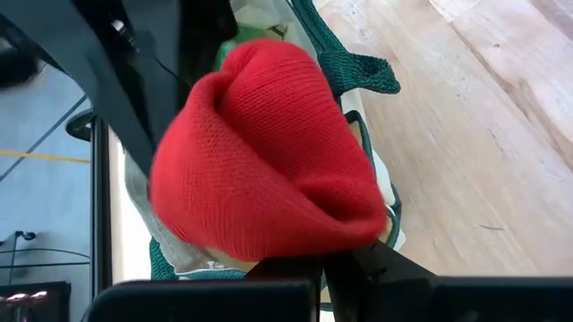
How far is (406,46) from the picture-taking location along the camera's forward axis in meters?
0.256

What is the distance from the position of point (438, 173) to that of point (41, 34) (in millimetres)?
234

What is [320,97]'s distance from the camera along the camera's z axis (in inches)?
3.29

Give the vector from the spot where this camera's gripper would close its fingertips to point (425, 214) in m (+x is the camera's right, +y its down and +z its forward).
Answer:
(0.092, 0.018, 0.105)

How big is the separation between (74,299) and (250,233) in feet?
8.405

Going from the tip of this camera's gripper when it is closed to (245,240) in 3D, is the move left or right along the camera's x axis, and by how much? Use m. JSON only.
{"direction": "left", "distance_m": 0.021}

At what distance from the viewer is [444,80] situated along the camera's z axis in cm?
23.2

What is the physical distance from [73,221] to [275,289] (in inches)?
110.71

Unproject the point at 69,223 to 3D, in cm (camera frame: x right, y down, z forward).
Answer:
(-174.4, 47.2, 227.9)

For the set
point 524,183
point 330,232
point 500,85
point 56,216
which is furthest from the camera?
point 56,216

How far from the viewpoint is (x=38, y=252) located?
2404 mm

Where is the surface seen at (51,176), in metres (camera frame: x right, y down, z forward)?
(-2.214, 0.120, 2.674)

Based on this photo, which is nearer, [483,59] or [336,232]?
[336,232]

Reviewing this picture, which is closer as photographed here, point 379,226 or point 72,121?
point 379,226

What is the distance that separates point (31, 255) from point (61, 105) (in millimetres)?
1501

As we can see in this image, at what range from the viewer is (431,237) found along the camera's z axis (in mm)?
209

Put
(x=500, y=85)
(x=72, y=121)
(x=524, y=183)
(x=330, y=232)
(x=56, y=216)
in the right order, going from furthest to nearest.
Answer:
(x=56, y=216) → (x=72, y=121) → (x=500, y=85) → (x=524, y=183) → (x=330, y=232)

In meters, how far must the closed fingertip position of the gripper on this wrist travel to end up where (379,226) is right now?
0.034

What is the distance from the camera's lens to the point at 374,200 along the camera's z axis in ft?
0.268

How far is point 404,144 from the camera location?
23.5 centimetres

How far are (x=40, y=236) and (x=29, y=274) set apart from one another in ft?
0.993

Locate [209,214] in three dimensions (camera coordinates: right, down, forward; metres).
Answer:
(-0.021, 0.013, 0.077)

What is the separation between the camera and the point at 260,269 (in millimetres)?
62

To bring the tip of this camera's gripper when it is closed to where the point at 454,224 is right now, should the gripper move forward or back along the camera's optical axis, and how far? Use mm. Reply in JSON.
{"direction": "forward", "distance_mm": 94}

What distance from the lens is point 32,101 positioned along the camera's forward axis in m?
3.487

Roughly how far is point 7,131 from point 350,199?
16.780ft

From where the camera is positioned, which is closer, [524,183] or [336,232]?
[336,232]
